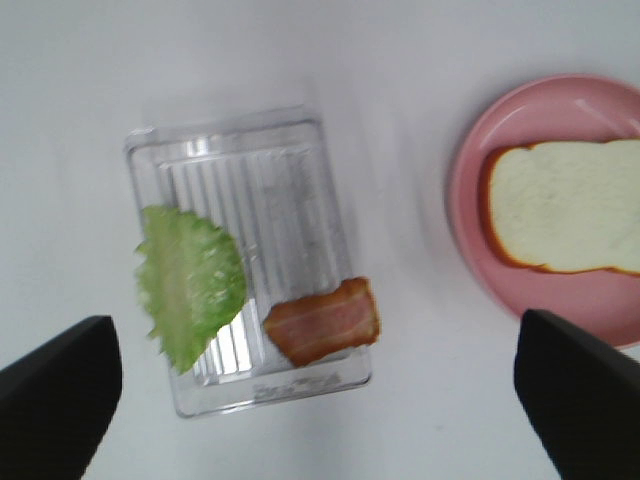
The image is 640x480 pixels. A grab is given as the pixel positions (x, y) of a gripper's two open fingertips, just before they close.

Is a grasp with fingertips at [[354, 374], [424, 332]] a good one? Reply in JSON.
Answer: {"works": false, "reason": "misses"}

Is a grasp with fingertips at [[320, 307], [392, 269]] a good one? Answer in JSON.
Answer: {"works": true}

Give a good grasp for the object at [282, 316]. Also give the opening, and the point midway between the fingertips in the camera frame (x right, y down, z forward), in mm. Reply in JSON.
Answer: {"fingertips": [[346, 250], [386, 363]], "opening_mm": 79, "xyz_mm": [32, 58, 325]}

